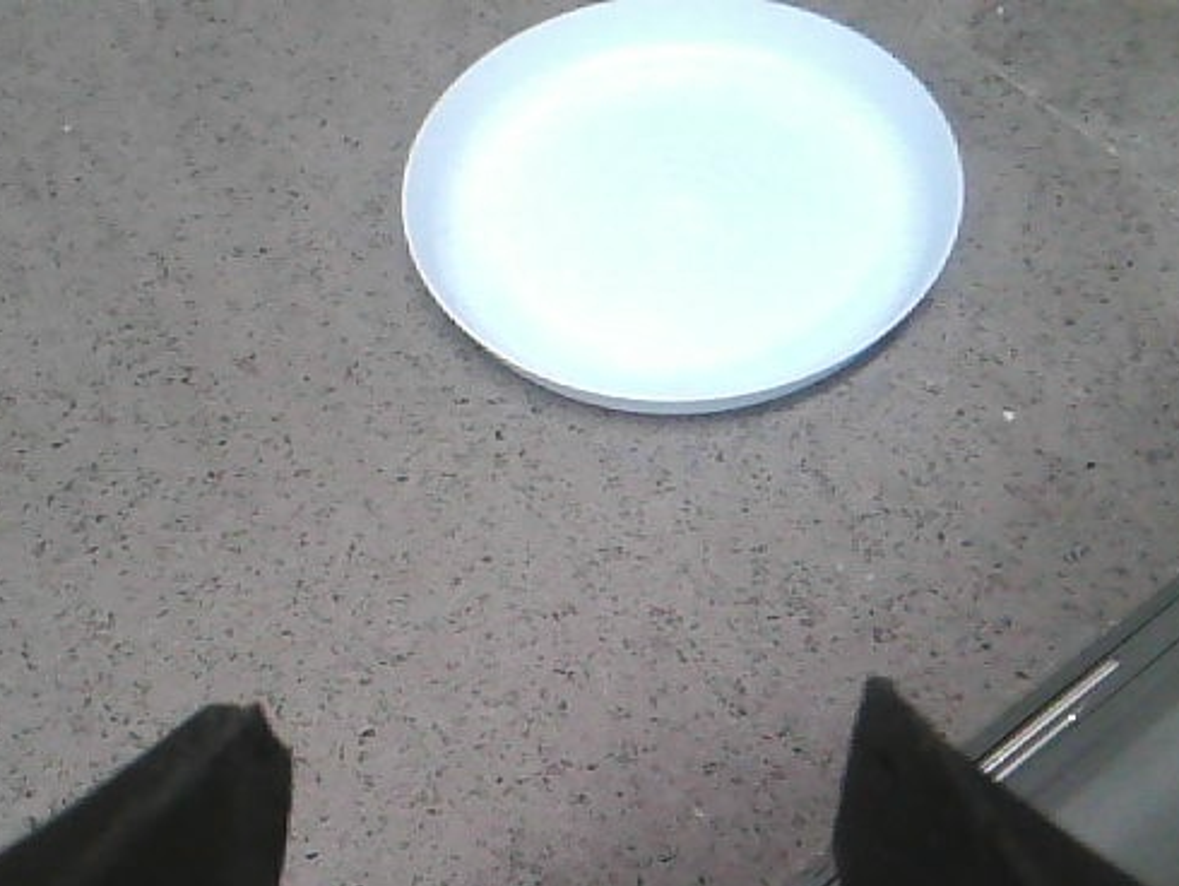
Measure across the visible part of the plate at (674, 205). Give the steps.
True size ≈ 18.3 cm
Edge pixels: (403, 207), (961, 207)
Size in the image = 961 − 403 = 558 px
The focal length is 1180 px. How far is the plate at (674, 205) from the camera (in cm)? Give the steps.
Distance from the camera = focal length × true size / size in the image = 1180 × 18.3 / 558 = 38.7 cm
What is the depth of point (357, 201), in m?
0.426
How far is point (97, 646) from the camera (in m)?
0.344
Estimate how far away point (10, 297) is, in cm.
41.4
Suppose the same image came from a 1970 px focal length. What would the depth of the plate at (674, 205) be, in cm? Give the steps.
Distance from the camera = focal length × true size / size in the image = 1970 × 18.3 / 558 = 64.6 cm
